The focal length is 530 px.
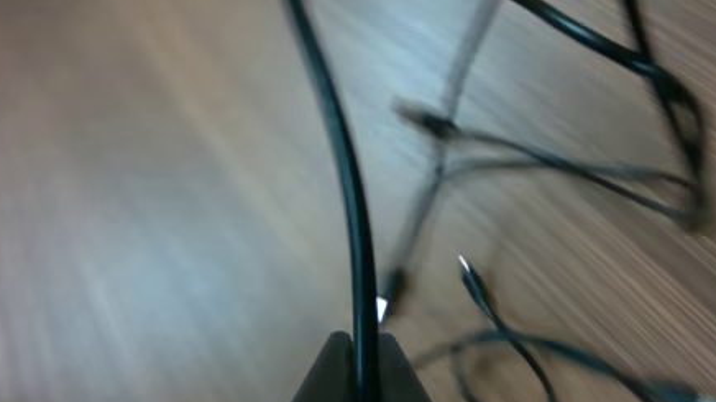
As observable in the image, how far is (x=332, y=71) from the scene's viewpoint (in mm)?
353

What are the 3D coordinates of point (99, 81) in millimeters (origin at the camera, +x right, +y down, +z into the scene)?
(-225, -105, 459)

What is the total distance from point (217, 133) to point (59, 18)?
0.25 metres

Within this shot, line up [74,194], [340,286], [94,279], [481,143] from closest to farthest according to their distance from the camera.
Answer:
1. [481,143]
2. [340,286]
3. [94,279]
4. [74,194]

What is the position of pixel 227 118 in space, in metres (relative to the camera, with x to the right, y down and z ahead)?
(-0.095, -0.060, 0.386)

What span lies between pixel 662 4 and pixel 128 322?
15.65 inches

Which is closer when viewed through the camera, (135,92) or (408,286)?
(408,286)

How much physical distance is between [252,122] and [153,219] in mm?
107

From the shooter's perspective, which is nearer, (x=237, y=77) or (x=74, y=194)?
(x=237, y=77)

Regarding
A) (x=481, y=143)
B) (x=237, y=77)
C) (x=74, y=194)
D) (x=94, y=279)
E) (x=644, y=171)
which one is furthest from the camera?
(x=74, y=194)

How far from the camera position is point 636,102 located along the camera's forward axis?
26.8 cm

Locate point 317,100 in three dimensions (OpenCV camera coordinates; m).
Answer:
(-0.027, -0.068, 0.355)

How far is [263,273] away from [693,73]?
0.27 metres

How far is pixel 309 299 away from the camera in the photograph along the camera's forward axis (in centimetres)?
33.1

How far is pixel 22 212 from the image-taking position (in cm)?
47.0

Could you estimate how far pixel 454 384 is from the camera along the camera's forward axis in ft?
0.94

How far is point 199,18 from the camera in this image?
419mm

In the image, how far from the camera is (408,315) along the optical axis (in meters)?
0.30

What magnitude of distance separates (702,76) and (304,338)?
0.851 ft

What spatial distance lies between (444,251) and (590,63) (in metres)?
0.13

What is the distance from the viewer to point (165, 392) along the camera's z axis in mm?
367

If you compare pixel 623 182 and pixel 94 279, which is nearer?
pixel 623 182

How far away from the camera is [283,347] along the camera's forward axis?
1.094 ft
